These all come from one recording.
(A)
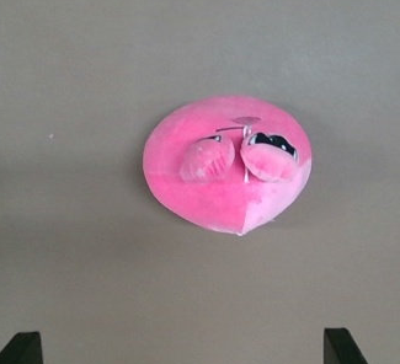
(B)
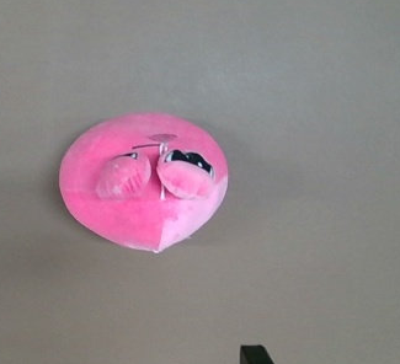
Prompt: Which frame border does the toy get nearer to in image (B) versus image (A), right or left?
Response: Left

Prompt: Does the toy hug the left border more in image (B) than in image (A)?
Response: Yes

